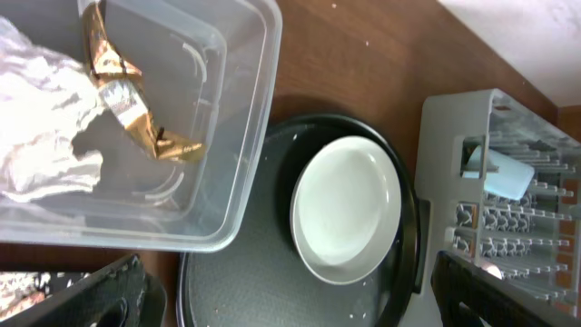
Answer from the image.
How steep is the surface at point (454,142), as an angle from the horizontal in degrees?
85
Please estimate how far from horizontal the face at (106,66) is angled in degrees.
14
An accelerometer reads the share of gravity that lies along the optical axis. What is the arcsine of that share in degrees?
57
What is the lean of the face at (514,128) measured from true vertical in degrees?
15
